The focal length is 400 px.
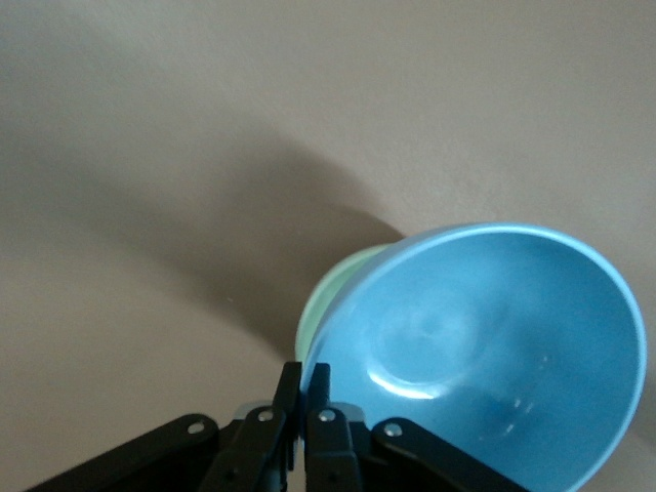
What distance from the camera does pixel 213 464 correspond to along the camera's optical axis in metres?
0.090

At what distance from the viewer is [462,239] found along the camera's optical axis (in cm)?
16.4

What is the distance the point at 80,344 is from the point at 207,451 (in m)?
0.226

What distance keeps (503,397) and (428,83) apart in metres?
0.199

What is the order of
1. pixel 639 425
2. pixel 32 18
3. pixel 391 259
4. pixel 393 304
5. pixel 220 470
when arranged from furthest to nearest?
pixel 639 425 → pixel 32 18 → pixel 393 304 → pixel 391 259 → pixel 220 470

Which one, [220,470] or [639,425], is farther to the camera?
[639,425]

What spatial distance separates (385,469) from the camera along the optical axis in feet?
0.350

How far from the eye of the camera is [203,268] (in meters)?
0.279

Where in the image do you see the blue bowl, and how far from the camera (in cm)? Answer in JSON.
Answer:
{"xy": [492, 350], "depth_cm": 19.1}

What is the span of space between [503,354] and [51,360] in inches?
11.75

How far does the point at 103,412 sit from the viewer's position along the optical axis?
0.975 feet

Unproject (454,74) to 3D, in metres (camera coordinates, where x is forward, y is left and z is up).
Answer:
(0.267, -0.083, 0.119)

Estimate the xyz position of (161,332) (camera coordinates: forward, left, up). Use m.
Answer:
(0.287, 0.123, -0.060)

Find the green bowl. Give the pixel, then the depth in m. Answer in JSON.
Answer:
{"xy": [321, 295], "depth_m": 0.259}

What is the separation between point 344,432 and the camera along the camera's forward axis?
11.0 cm

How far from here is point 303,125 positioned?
263 millimetres

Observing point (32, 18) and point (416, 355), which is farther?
point (32, 18)

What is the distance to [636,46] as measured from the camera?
277mm

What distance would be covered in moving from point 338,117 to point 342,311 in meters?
0.170
